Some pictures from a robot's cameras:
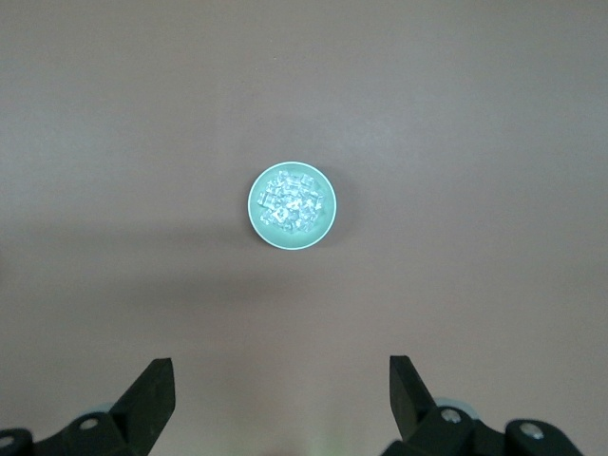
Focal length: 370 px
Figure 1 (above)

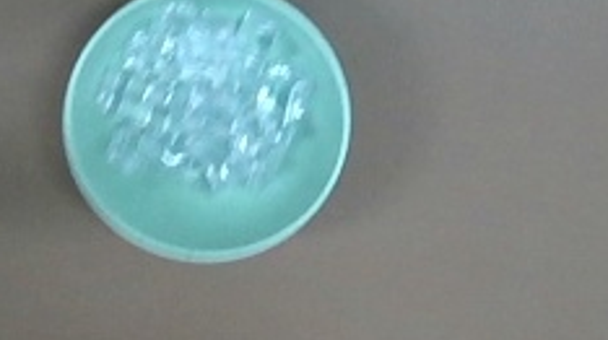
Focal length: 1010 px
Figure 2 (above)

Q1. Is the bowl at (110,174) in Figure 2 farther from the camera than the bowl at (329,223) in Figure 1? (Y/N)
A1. N.

